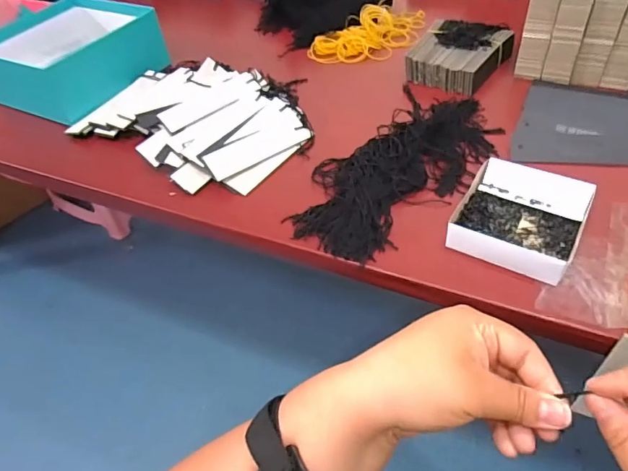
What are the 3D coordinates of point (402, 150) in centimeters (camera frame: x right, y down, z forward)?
(9.4, -9.0, 49.7)

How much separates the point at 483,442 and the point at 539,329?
2.490 ft

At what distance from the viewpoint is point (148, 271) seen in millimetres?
1447

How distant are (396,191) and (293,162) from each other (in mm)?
131

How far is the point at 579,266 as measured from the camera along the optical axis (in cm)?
38.8

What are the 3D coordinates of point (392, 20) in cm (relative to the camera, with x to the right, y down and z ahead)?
(12.3, -33.5, 72.8)

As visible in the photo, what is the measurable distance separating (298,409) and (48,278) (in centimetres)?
132.8

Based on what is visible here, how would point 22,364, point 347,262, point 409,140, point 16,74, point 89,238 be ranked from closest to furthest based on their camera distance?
point 347,262 → point 409,140 → point 16,74 → point 22,364 → point 89,238

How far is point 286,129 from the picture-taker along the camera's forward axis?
1.776ft

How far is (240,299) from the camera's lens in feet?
4.733

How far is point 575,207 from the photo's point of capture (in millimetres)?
418

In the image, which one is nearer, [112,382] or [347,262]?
[347,262]

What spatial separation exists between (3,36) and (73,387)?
2.999 ft

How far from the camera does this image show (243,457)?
29.4 centimetres

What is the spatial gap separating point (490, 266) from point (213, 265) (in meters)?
1.167

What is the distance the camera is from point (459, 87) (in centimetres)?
58.4

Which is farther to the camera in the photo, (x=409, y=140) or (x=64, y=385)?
(x=64, y=385)

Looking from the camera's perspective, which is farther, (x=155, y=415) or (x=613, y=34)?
(x=155, y=415)

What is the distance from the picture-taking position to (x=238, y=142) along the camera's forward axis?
1.695 ft

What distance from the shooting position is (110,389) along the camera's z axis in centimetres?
127.6

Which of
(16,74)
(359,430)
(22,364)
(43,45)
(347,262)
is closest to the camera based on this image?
(359,430)

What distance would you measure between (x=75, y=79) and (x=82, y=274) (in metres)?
0.937

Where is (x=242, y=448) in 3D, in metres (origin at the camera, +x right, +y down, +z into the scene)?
(-0.046, 0.136, 0.298)
